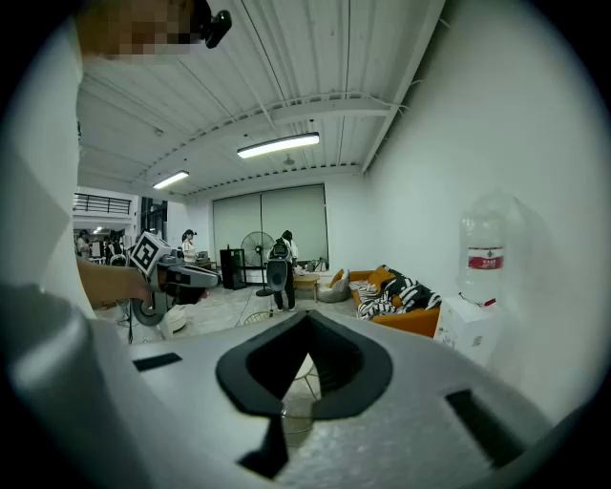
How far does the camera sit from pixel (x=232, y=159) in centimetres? Around 245 centimeters
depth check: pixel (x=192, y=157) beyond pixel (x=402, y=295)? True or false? True
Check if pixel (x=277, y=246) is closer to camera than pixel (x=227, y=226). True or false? True
